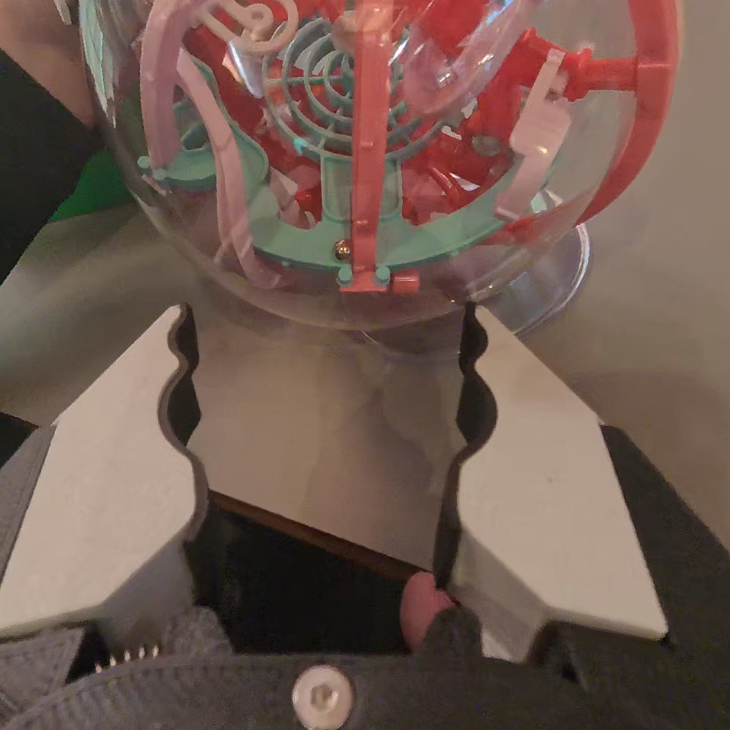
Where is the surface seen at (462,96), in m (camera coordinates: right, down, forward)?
(0.022, -0.062, 0.115)

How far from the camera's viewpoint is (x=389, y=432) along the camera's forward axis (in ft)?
0.64

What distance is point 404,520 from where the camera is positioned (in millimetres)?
171

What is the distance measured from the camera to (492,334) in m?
0.12

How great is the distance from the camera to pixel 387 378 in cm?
21.0

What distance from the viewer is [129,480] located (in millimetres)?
75

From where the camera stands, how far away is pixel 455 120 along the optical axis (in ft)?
0.39

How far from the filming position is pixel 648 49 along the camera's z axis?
0.10 metres

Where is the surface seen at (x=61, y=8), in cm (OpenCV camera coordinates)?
(-8.3, -9.7, 12.8)

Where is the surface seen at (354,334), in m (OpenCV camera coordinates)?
(-0.006, -0.014, 0.233)

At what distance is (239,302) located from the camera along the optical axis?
0.28 metres

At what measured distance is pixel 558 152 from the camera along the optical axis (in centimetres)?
12.0
